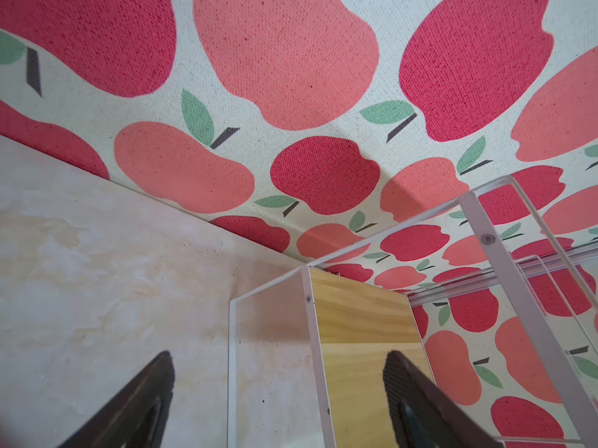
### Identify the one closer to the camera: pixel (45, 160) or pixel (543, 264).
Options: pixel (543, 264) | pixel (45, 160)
pixel (45, 160)

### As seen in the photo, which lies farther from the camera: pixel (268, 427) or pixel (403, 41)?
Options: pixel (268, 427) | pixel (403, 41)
pixel (268, 427)

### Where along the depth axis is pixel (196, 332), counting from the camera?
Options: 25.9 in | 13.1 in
13.1 in

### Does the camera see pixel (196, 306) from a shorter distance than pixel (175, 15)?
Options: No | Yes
No

